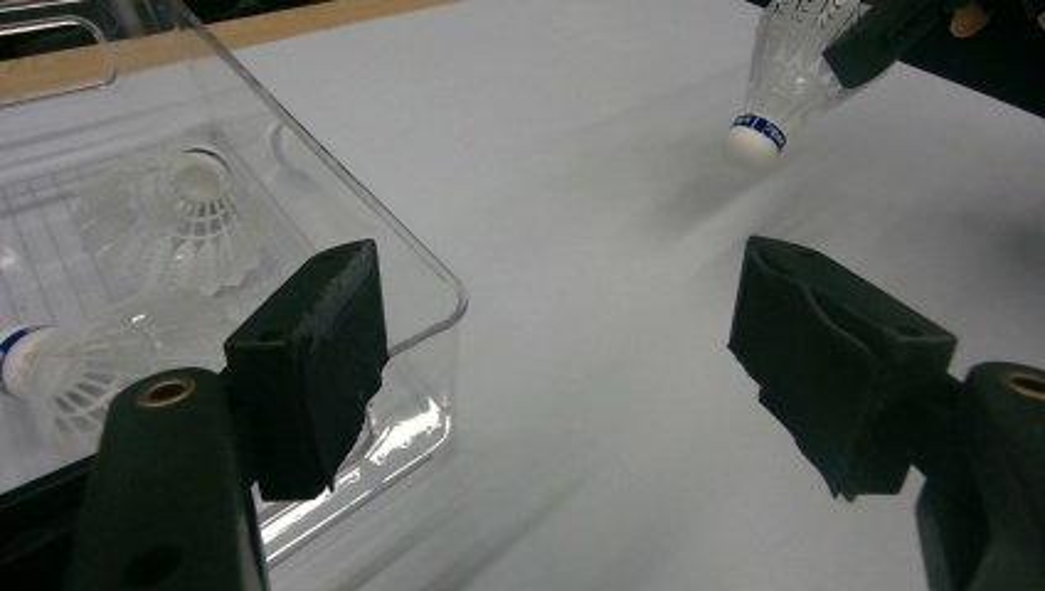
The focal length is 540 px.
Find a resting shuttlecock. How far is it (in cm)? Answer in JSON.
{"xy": [70, 365], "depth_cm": 19.7}
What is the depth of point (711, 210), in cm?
31.2
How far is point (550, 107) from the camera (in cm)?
37.6
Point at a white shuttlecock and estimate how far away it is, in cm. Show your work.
Position in the image: (163, 215)
Endpoints: (77, 221), (257, 221)
Size in pixels = 257 - 77 = 180 px
Real size ≈ 8.3 cm
Depth = focal length * real size / size in pixels = 540 * 8.3 / 180 = 24.9 cm
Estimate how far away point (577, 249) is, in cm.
27.7
